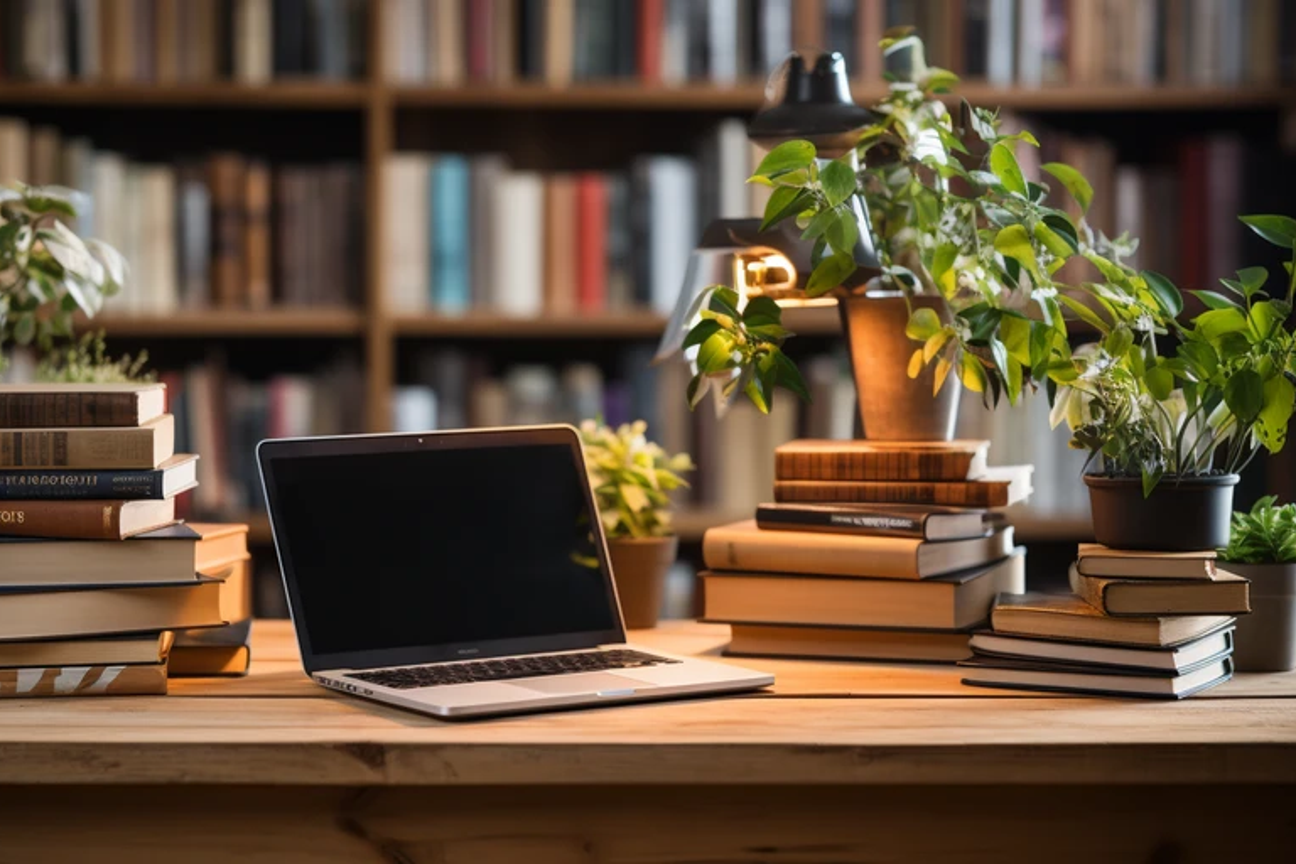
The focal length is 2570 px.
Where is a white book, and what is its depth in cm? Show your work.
Position in the image: (405, 232)
Endpoints: (404, 152), (405, 313)
Apparent span = √((405 - 404)² + (313 - 152)²) = 161 px
Actual span ≈ 20.7 cm
Depth = focal length × actual span / apparent span = 2570 × 20.7 / 161 = 330.4 cm
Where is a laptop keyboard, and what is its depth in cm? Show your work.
Position in the image: (508, 669)
Endpoints: (345, 675), (677, 662)
Apparent span = √((677 - 345)² + (675 - 662)²) = 332 px
Actual span ≈ 25.3 cm
Depth = focal length × actual span / apparent span = 2570 × 25.3 / 332 = 195.8 cm
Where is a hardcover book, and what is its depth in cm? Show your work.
Position in the image: (846, 552)
Endpoints: (704, 549), (1004, 556)
Apparent span = √((1004 - 704)² + (556 - 549)²) = 300 px
Actual span ≈ 24.1 cm
Depth = focal length × actual span / apparent span = 2570 × 24.1 / 300 = 206.5 cm
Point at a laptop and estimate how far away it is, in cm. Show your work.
Position in the image: (459, 576)
Endpoints: (262, 483), (765, 685)
Apparent span = √((765 - 262)² + (685 - 483)²) = 542 px
Actual span ≈ 42.6 cm
Depth = focal length × actual span / apparent span = 2570 × 42.6 / 542 = 202.0 cm
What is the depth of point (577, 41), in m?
3.313
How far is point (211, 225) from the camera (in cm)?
331.9
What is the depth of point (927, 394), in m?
2.139
